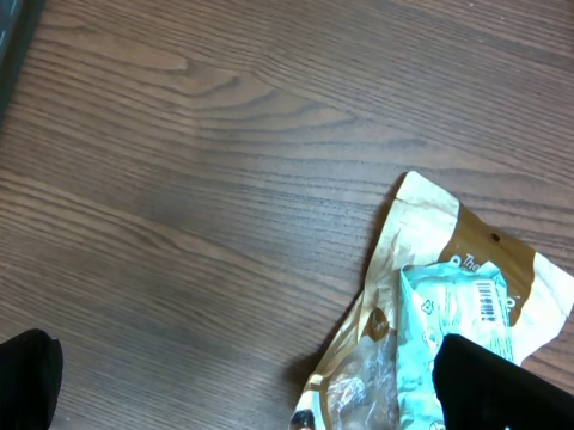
- What distance lies between the teal packet @ x=452, y=298 and the tips of the gripper?
- ~19.5 cm.
